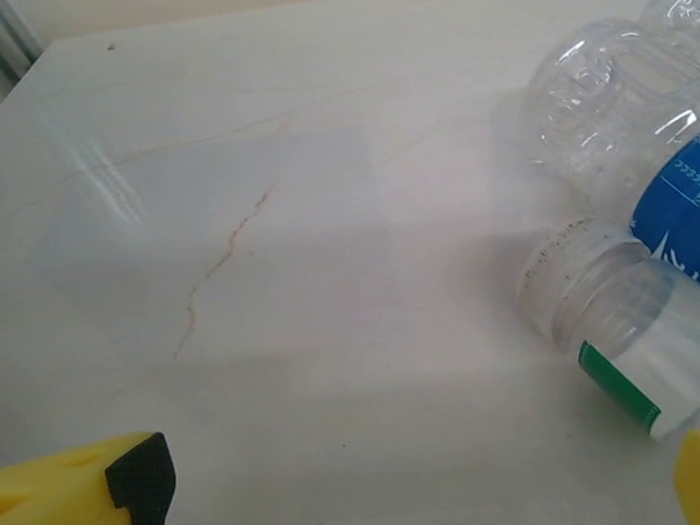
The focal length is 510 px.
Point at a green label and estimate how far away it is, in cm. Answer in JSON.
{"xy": [616, 386], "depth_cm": 13.7}
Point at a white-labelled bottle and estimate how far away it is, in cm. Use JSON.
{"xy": [686, 363], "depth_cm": 12.8}
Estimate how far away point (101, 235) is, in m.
0.247
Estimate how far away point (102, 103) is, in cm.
32.9
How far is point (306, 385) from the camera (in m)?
0.182
